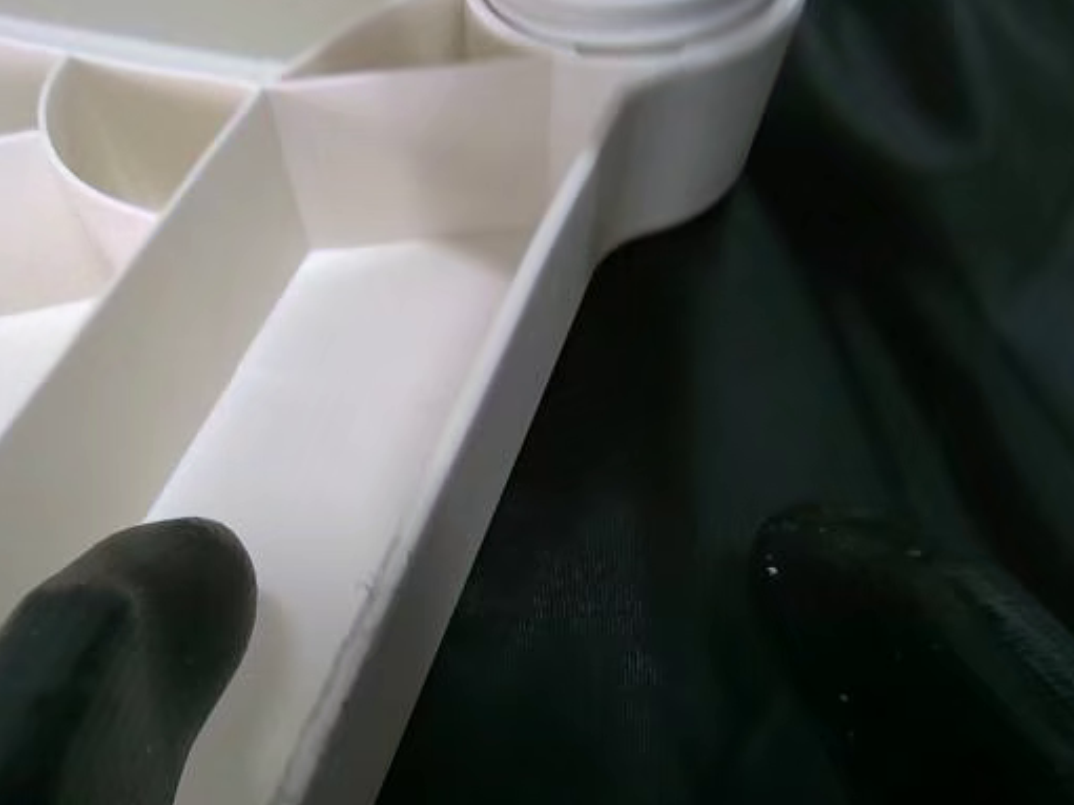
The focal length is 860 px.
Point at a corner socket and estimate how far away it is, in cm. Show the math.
Position in the image: (637, 43)
Endpoints: (482, 17), (755, 17)
Apparent span = 755 − 482 = 273 px
Physical span ≈ 4.6 cm
Depth = focal length × physical span / apparent span = 860 × 4.6 / 273 = 14.5 cm
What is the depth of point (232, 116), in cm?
15.6
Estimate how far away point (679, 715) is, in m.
0.115
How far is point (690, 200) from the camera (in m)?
0.167
